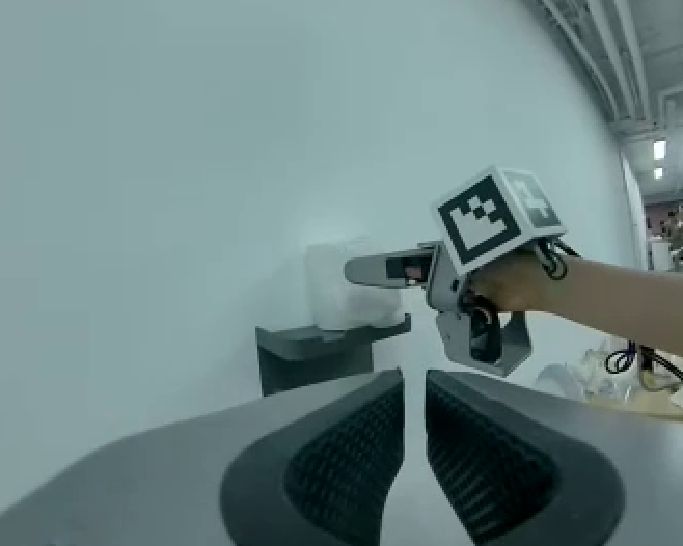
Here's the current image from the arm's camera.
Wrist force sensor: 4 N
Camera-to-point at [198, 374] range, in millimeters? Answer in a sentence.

It's roughly 342 millimetres from the lens.

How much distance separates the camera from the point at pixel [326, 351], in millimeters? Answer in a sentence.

Its depth is about 338 millimetres.

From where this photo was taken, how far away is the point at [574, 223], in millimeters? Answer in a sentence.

That's 1195 millimetres.

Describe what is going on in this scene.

A person's arm reaches in from the right, holding a grey gripper device topped with a marker cube. The device points toward a white roll-like object on a dark holder against a pale wall. The dark jaws of another gripper are in the foreground, and a cluttered area is visible at the right.

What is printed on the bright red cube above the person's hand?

The cube is white, with black-and-white square markers.

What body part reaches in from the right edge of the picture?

A person's arm

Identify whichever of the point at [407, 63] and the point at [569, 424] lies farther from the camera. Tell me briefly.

Probably the point at [407, 63].

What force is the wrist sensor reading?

4 N

